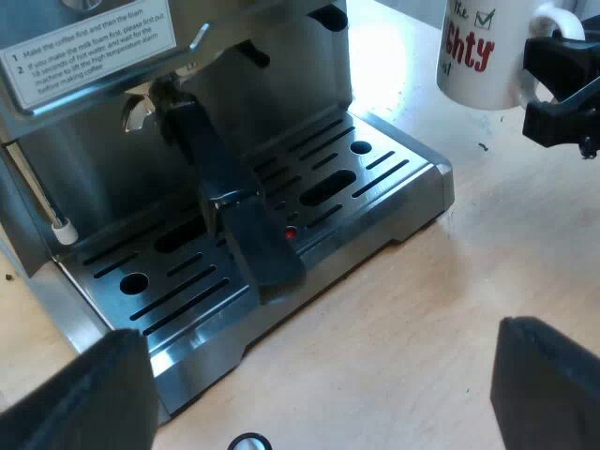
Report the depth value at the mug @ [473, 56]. 40.7 cm.
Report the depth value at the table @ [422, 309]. 44.3 cm.
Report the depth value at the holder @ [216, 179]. 24.7 cm.
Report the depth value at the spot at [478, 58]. 40.5 cm.
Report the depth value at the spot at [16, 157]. 33.0 cm.
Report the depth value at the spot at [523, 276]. 46.5 cm.
